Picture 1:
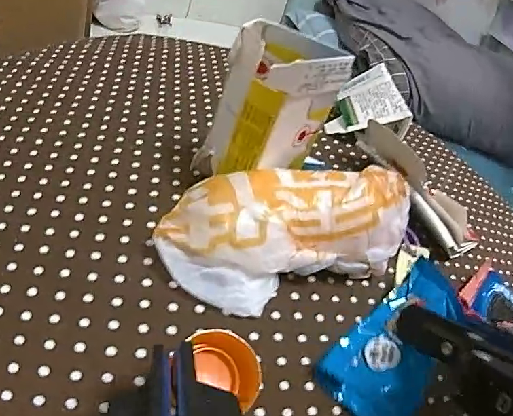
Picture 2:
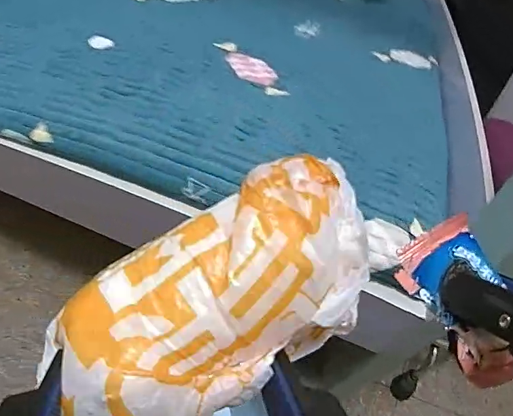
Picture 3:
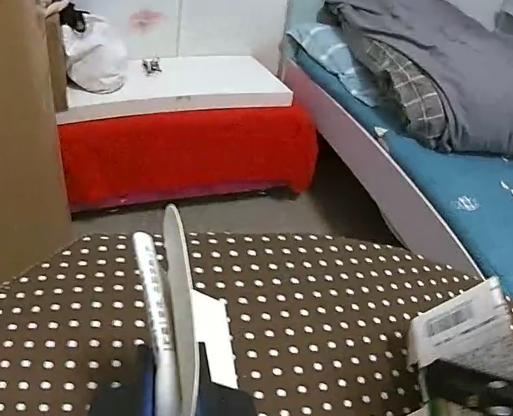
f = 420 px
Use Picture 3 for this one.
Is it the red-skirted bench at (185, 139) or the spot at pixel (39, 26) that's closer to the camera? the spot at pixel (39, 26)
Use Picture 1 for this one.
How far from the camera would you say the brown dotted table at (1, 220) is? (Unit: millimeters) roughly 171 mm
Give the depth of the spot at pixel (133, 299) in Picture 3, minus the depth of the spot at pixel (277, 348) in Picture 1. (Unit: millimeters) 44 mm
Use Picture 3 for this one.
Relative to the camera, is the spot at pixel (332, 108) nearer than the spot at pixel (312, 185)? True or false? true
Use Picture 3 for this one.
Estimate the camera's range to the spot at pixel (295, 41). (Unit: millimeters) roughly 1377 mm
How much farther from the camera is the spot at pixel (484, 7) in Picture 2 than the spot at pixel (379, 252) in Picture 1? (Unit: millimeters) 628 mm
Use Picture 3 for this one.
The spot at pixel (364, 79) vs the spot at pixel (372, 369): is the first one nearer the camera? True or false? false
